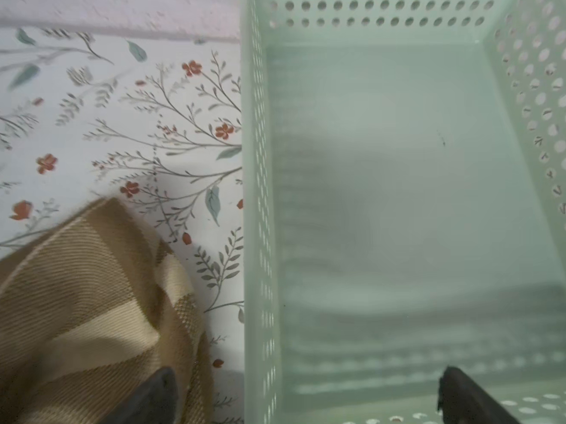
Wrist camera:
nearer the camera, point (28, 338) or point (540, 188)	Point (28, 338)
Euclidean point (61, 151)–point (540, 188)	0.415 metres
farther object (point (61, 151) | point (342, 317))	Point (61, 151)
